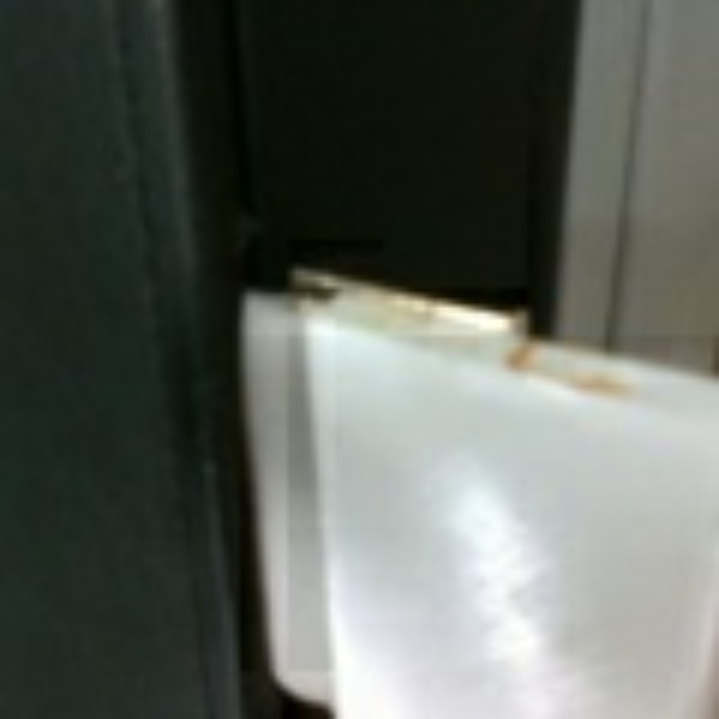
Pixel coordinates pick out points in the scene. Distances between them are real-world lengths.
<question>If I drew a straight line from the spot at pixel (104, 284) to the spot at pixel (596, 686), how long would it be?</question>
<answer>53 mm</answer>
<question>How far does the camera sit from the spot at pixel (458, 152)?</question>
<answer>83 mm</answer>
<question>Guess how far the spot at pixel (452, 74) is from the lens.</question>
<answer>80 mm</answer>
